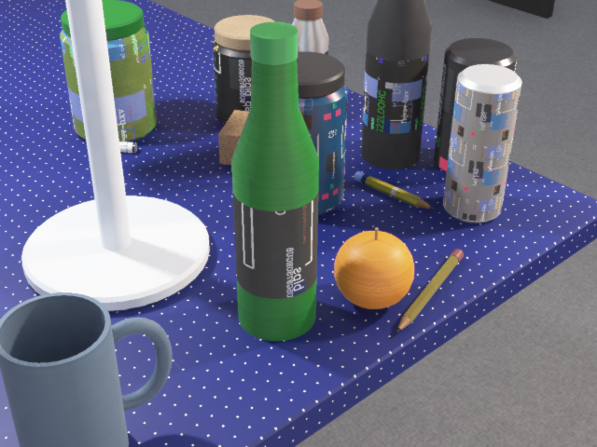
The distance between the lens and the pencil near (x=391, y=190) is 32.1 inches.
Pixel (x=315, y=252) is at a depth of 24.8 inches.
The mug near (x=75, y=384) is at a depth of 19.2 inches.
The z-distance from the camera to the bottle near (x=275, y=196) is 22.7 inches.
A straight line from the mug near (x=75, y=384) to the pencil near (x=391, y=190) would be 16.0 inches long.
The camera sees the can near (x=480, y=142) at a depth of 28.8 inches.
